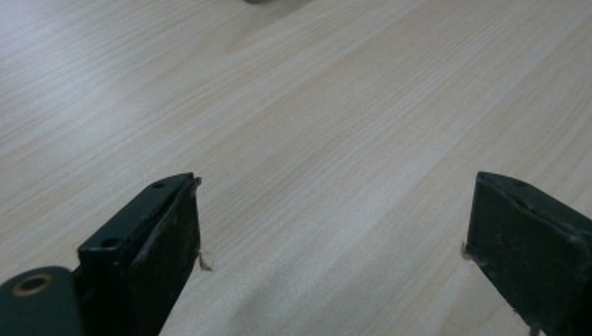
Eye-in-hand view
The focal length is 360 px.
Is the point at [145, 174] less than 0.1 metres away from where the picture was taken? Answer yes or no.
No.
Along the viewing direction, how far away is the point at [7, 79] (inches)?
Depth: 8.2 inches.
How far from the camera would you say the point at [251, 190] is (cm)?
Around 15.1 centimetres.
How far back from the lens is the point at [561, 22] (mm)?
Maybe 208 millimetres.
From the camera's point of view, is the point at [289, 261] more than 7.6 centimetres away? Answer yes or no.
Yes.
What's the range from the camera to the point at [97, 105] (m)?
Close to 0.190 metres.
